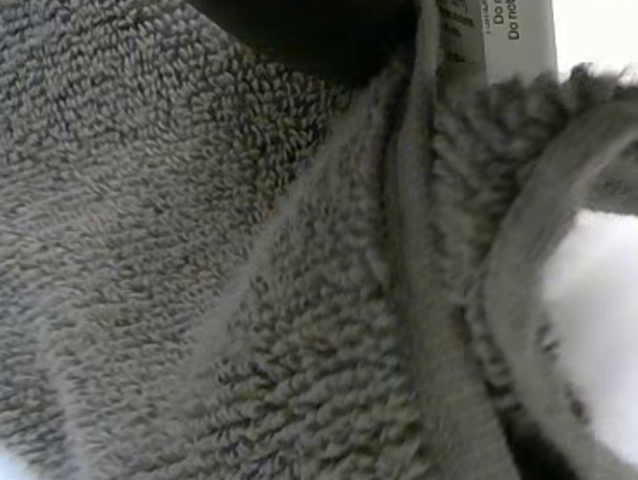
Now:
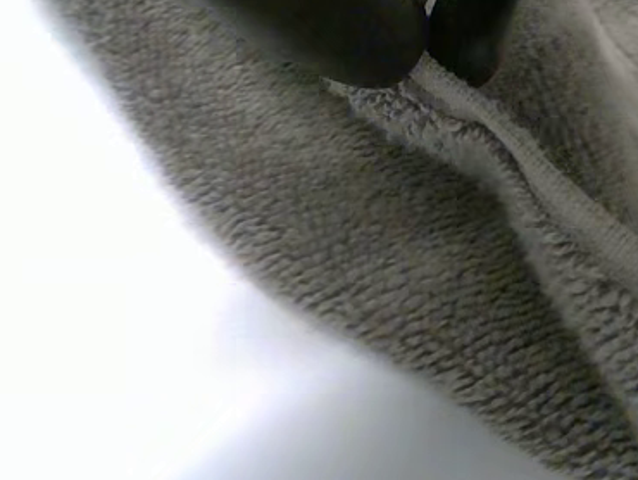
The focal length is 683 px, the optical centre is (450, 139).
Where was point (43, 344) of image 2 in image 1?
out of view
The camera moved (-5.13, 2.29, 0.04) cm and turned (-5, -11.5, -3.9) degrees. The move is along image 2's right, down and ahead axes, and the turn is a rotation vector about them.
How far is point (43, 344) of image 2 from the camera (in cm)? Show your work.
In image 1: out of view, so can't triangulate
Depth by eye ≈ 22.1 cm
